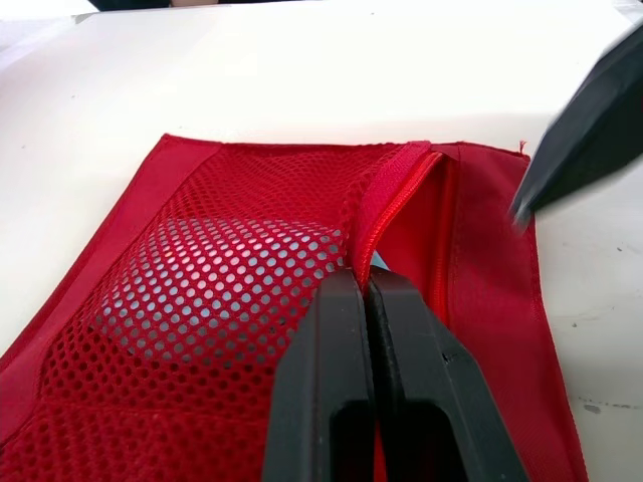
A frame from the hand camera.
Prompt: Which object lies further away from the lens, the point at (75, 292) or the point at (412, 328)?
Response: point at (75, 292)

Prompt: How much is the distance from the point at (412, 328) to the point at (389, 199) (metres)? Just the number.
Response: 0.054

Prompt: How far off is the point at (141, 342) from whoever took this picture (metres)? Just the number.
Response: 0.109

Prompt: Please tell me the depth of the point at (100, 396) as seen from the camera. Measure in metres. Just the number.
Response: 0.107

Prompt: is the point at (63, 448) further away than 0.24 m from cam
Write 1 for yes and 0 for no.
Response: 0

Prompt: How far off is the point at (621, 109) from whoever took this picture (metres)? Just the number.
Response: 0.089

